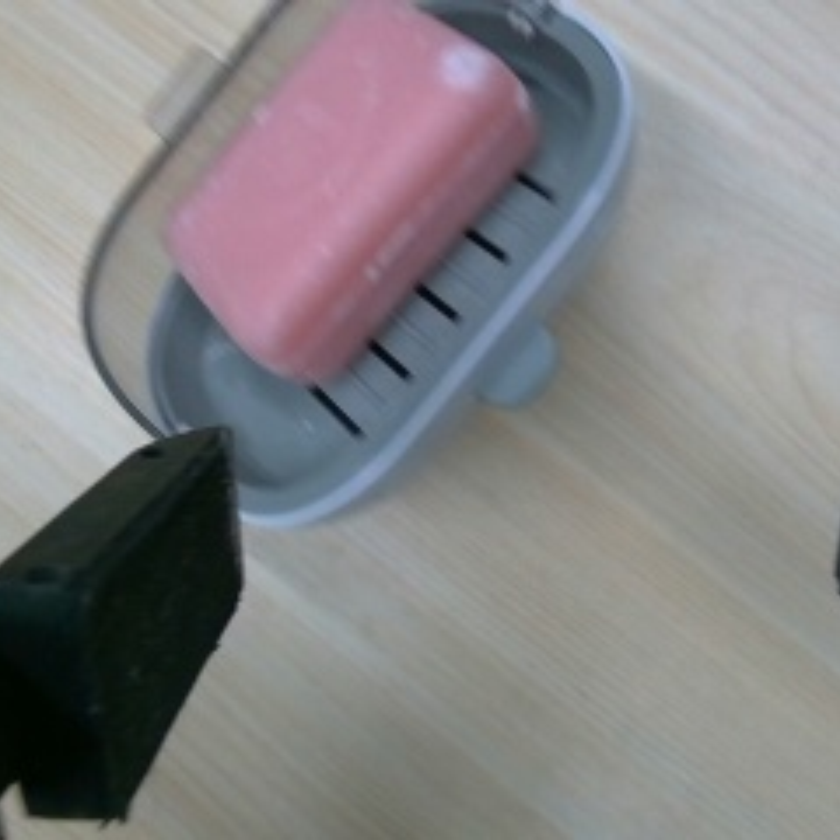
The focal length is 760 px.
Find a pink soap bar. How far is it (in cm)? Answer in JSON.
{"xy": [386, 141], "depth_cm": 16.3}
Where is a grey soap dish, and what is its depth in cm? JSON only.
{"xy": [463, 351], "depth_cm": 16.8}
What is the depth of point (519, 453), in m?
0.208
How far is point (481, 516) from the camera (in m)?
0.209
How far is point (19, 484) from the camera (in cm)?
22.4
